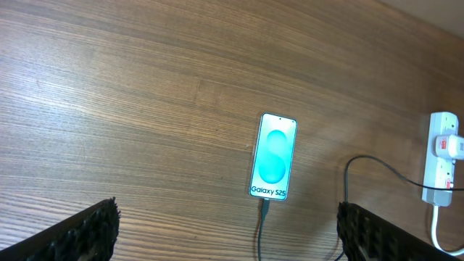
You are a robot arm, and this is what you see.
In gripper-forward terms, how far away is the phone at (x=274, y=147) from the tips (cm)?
29.1
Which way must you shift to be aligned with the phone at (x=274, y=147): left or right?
right
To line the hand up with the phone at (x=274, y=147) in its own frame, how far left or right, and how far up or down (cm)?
7.4 to the right, then 13.7 down
